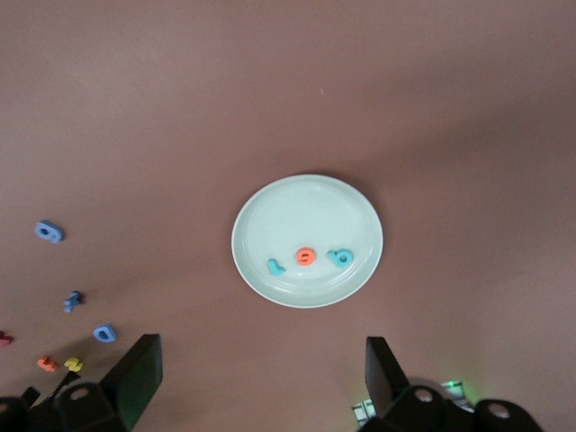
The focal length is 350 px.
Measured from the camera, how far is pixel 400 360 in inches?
22.81

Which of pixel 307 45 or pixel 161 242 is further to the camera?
pixel 161 242

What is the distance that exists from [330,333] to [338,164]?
279 mm

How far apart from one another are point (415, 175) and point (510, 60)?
6.30 inches

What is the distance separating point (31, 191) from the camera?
18.06 inches

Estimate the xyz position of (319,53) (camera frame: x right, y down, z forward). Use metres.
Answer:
(0.033, -0.181, 0.384)

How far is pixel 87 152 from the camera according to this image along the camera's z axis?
435 mm

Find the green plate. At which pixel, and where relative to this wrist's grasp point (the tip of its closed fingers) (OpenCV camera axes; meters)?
(262, 216), offset (-0.026, -0.061, 0.298)

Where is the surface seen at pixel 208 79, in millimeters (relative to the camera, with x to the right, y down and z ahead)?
(-93, -158, 397)

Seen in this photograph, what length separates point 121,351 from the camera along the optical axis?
1.901ft

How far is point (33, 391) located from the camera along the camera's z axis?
609mm

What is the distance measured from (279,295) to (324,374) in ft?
0.659

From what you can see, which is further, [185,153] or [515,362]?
[515,362]

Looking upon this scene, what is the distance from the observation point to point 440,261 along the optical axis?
0.495 meters

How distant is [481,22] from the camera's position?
14.49 inches

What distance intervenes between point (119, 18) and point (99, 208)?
0.774 feet

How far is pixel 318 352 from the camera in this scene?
57.5 cm

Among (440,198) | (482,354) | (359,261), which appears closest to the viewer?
(440,198)
